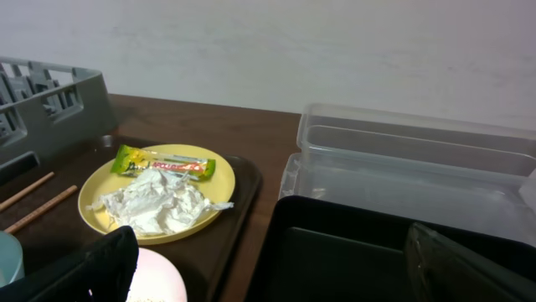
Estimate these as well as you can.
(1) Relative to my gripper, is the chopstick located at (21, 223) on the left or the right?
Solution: Confirmed: left.
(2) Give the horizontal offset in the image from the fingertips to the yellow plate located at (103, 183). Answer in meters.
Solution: 0.212 m left to line up with the yellow plate located at (103, 183).
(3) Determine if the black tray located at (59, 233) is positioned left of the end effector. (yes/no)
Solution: Yes.
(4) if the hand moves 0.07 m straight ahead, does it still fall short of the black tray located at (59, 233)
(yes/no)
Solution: Yes.
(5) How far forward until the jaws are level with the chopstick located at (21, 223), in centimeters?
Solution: Around 16.2 cm to go.
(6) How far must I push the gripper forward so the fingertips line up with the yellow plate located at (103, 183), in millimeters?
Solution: Approximately 228 mm.
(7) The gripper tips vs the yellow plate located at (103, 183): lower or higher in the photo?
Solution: The gripper tips are lower in the photo.
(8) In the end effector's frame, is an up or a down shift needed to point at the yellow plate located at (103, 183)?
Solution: To aim directly at the yellow plate located at (103, 183), the end effector must shift, in its own frame, down.
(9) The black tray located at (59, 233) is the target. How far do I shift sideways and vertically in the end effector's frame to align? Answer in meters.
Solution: In the gripper's own frame, pointing the fingers straight at the black tray located at (59, 233) calls for a shift of 0.226 m left and 0.133 m down.
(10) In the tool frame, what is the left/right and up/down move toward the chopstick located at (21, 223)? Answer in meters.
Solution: Aligning the claw with the chopstick located at (21, 223) in the gripper frame takes 0.270 m left and 0.126 m down.
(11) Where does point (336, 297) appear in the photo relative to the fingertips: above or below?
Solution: In the photo, point (336, 297) is below the fingertips.
